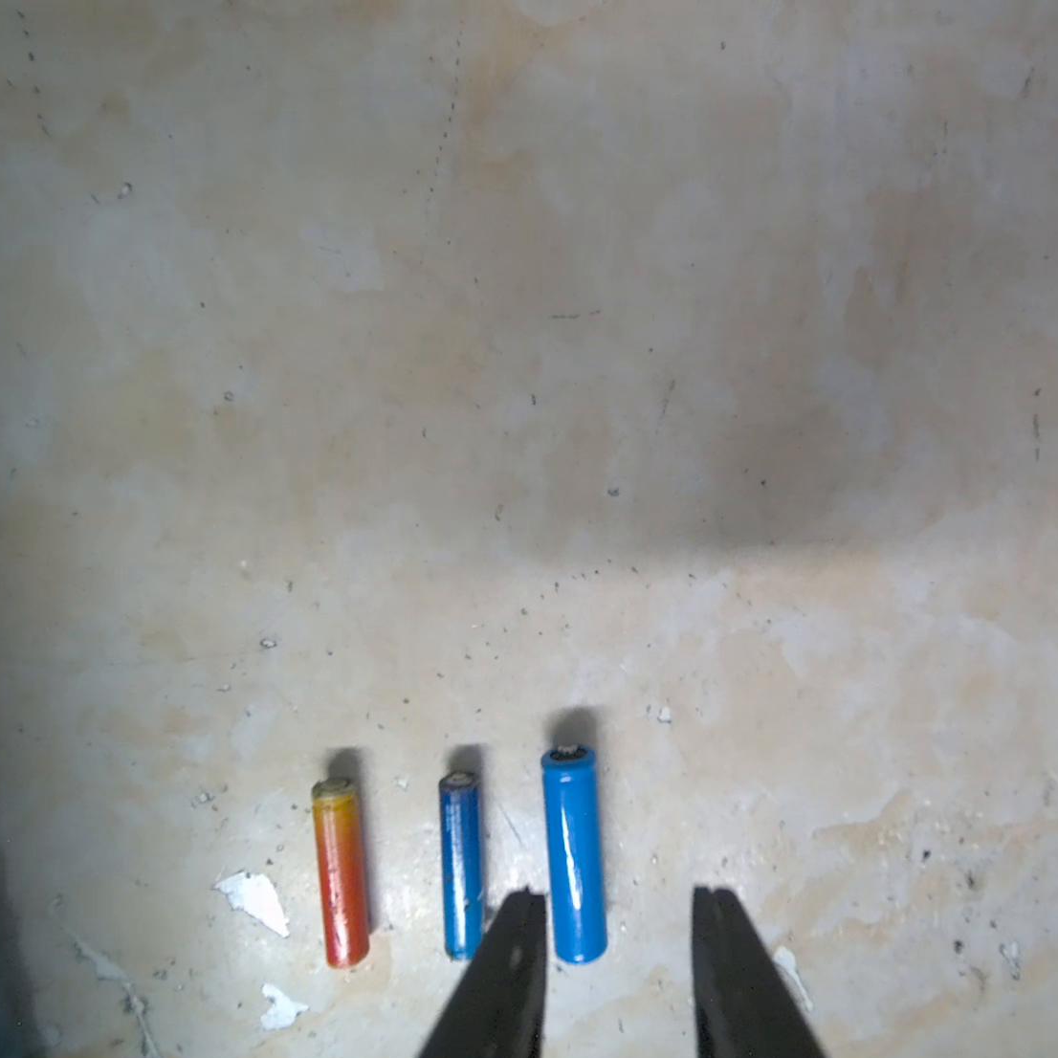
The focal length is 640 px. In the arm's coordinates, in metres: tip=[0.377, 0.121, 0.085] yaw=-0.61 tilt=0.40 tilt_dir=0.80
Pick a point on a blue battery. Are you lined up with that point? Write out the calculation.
Blue battery: at (569, 767)
Where the gripper would land: (576, 769)
Offset right in the image ≈ -0.001 m
Offset up in the image ≈ 0.000 m
Image right, in the arm's axes = (cos(yaw), sin(yaw)) = (cos(-0.61), sin(-0.61)) = (0.820, -0.573)
Image up, in the arm's axes = (-sin(yaw), cos(yaw)) = (0.573, 0.820)
Move = offset right · image right + offset up · image up = -0.001 · (0.820, -0.573) + 0.000 · (0.573, 0.820) = (-0.001, 0.001) m
Target = tip + move = (0.377, 0.121) + (-0.001, 0.001) = (0.376, 0.122) m
Length of the move = √((-0.001)² + 0.001²) = 0.001 m
Lined up (within 0.02 m)? 0.001 < 0.02, so yes
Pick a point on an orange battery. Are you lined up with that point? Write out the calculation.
Orange battery: at (334, 795)
Where the gripper would land: (576, 769)
Offset right in the image ≈ -0.058 m
Offset up in the image ≈ -0.005 m
Image right, in the arm's axes = (cos(yaw), sin(yaw)) = (cos(-0.61), sin(-0.61)) = (0.820, -0.573)
Image up, in the arm's axes = (-sin(yaw), cos(yaw)) = (0.573, 0.820)
Move = offset right · image right + offset up · image up = -0.058 · (0.820, -0.573) + (-0.005) · (0.573, 0.820) = (-0.050, 0.029) m
Target = tip + move = (0.377, 0.121) + (-0.050, 0.029) = (0.327, 0.150) m
Length of the move = √((-0.050)² + 0.029²) = 0.058 m
Lined up (within 0.02 m)? 0.058 ≥ 0.02, so no
